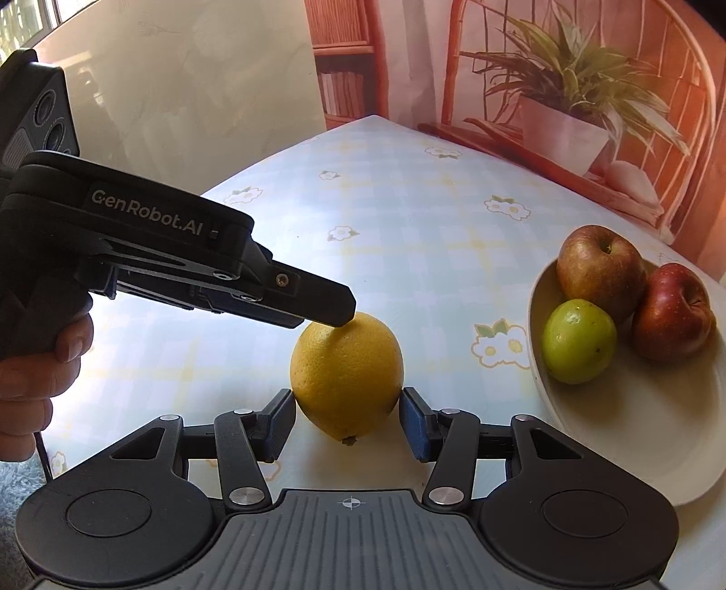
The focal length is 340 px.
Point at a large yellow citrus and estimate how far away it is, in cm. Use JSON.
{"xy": [346, 373], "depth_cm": 12.2}
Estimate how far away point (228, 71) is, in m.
0.68
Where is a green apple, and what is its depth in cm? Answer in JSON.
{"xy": [581, 335], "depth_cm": 14.4}
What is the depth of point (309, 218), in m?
0.30
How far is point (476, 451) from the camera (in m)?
0.07
